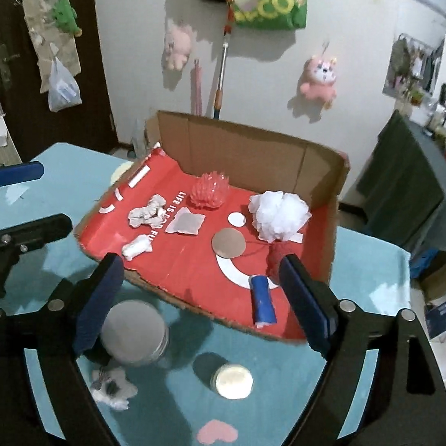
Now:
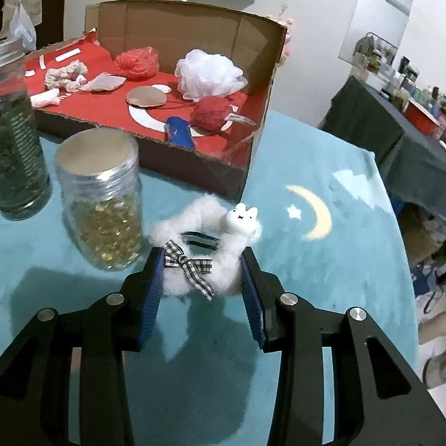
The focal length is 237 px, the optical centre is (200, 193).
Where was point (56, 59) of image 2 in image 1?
[130, 185]
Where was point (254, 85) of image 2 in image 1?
[316, 204]
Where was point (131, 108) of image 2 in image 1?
[219, 259]
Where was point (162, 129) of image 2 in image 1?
[247, 286]
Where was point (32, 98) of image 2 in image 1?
[125, 249]
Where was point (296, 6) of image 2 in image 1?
[337, 39]
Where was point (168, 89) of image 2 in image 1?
[243, 220]
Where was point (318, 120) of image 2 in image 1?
[367, 156]
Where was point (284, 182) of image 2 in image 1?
hidden
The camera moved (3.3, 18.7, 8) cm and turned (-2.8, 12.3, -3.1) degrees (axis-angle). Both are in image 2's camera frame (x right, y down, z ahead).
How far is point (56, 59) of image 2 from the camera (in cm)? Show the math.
Match in image 1: (130, 185)
Lens distortion: too large to triangulate
Estimated depth ~ 30.5 cm
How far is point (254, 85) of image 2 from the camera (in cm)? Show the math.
Match in image 1: (316, 204)
Lens distortion: too large to triangulate
Estimated depth ~ 35.8 cm
